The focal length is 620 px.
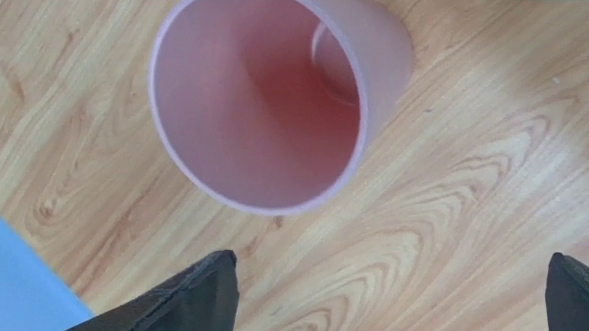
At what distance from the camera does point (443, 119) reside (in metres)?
0.34

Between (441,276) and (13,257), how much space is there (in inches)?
14.23

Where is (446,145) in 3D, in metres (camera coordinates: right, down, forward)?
(0.085, -0.011, 0.338)

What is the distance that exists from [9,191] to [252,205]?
297 millimetres

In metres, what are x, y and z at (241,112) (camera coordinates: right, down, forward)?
(-0.022, -0.024, 0.289)

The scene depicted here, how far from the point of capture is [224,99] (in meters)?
0.28

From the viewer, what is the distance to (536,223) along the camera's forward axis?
0.33 metres

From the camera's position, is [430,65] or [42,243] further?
[42,243]

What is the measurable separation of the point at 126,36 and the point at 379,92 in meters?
0.21

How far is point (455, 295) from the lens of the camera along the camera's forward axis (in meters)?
0.36

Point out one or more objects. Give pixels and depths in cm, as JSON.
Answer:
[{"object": "cup", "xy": [263, 90], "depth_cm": 30.7}]

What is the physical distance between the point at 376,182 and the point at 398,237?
3.6cm

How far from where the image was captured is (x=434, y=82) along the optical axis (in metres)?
0.33

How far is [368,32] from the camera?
250 millimetres

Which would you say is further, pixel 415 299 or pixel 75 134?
pixel 75 134

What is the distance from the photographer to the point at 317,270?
39.7cm

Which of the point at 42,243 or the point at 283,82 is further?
the point at 42,243

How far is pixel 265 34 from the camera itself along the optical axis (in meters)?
0.29
